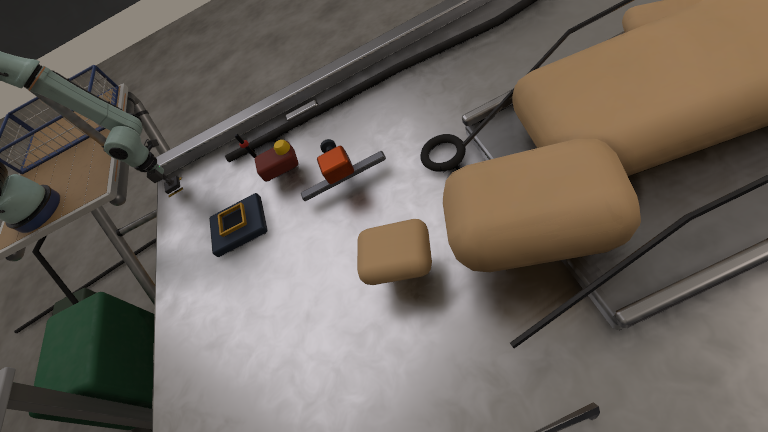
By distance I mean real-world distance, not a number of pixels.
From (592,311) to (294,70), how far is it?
295.1 cm

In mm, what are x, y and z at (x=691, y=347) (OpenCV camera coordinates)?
(524, 224, 692)

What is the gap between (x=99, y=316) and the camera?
172.5 centimetres

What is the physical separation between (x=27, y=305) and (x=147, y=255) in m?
0.95

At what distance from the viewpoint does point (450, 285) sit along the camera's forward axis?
893 millimetres

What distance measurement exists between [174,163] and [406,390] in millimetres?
1145

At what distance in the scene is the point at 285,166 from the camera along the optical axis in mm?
1206

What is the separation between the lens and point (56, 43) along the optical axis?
533.7 cm

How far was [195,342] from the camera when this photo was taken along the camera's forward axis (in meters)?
1.04

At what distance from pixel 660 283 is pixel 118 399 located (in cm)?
195.4

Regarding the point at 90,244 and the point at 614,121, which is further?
the point at 90,244

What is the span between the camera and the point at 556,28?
3.992ft

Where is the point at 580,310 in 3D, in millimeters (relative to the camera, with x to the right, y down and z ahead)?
(378, 182, 780)

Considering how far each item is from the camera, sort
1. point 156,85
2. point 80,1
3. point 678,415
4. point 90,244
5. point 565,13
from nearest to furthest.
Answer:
point 678,415, point 565,13, point 90,244, point 156,85, point 80,1

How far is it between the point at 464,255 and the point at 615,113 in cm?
39.6

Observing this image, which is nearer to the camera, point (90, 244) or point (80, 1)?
point (90, 244)

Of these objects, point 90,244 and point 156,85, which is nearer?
point 90,244

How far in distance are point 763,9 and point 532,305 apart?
0.72 meters

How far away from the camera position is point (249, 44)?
3.65 m

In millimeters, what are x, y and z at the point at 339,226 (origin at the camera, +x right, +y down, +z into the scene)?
(-119, 28, 1084)

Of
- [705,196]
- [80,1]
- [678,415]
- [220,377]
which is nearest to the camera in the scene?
[678,415]

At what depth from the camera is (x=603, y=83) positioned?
0.81 meters

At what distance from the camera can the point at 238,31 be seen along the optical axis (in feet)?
12.68
